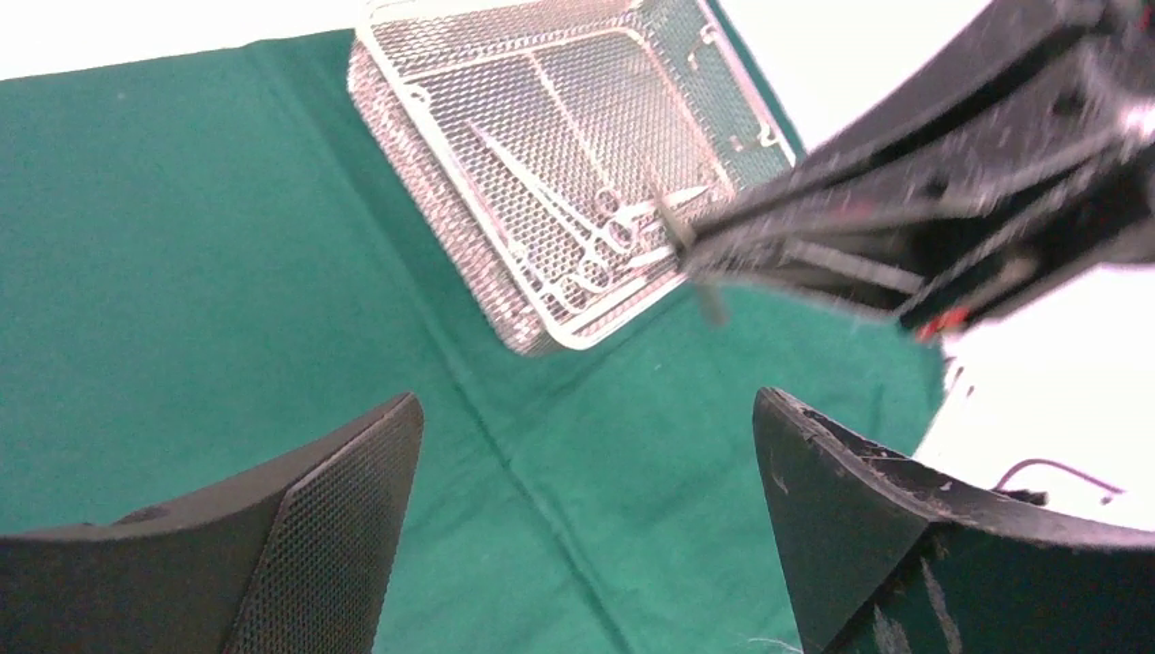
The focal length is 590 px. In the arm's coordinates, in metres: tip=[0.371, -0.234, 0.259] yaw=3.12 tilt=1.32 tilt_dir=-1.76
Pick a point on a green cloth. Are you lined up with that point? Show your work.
Green cloth: at (234, 296)
Going straight down, the gripper lands at: (371, 498)
Offset right in the image ~ -0.090 m
Offset up in the image ~ 0.102 m
Image right, in the arm's axes = (cos(yaw), sin(yaw)) = (cos(3.12), sin(3.12)) = (-1.000, 0.022)
Image up, in the arm's axes = (-sin(yaw), cos(yaw)) = (-0.022, -1.000)
Move = offset right * image right + offset up * image up = -0.090 * (-1.000, 0.022) + 0.102 * (-0.022, -1.000) = (0.088, -0.104) m
Goal = tip + move = (0.371, -0.234) + (0.088, -0.104) = (0.459, -0.338) m
Distance to move = sqrt(0.088**2 + (-0.104)**2) = 0.136 m
Lined up (within 0.02 m)? 0.136 >= 0.02, so no
